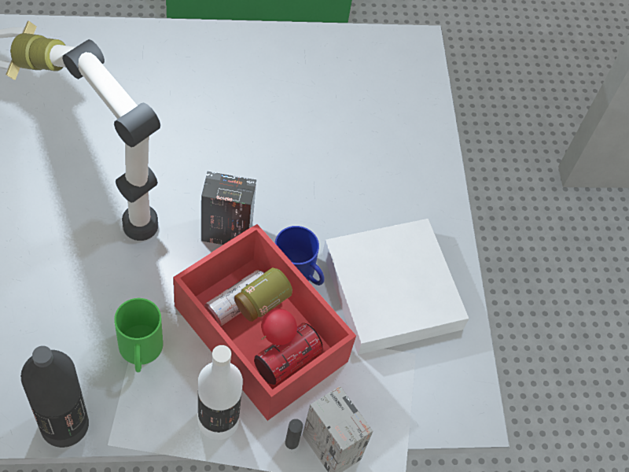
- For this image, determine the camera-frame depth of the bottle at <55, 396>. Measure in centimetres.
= 161
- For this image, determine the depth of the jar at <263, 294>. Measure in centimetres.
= 185
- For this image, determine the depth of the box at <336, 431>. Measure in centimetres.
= 171
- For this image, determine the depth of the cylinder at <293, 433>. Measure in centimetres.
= 178
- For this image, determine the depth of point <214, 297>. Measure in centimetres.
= 199
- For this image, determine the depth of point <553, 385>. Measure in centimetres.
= 295
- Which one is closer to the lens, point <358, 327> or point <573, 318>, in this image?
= point <358, 327>
